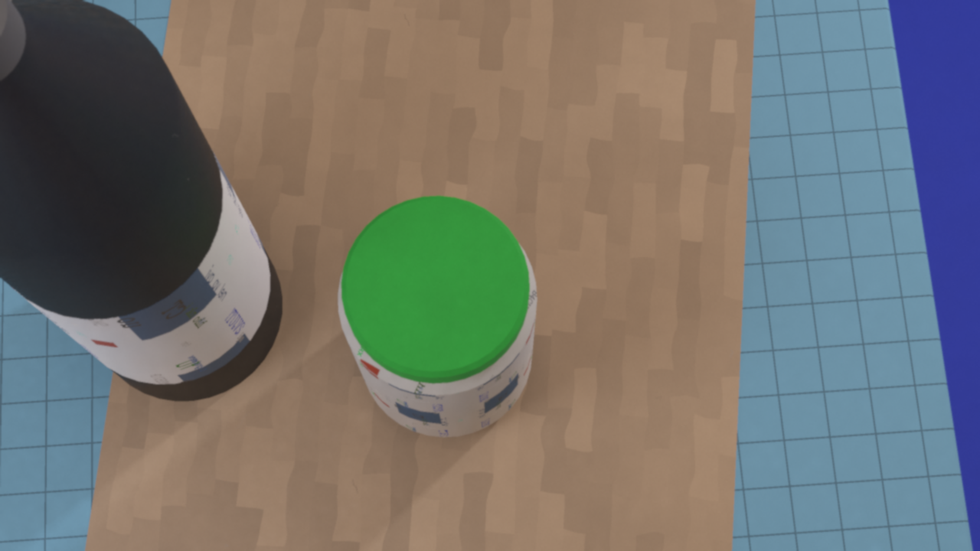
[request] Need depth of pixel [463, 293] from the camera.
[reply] ~56.8 centimetres
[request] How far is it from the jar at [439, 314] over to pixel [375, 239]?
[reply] ~3.9 centimetres
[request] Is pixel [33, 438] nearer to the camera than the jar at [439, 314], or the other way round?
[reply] the jar at [439, 314]
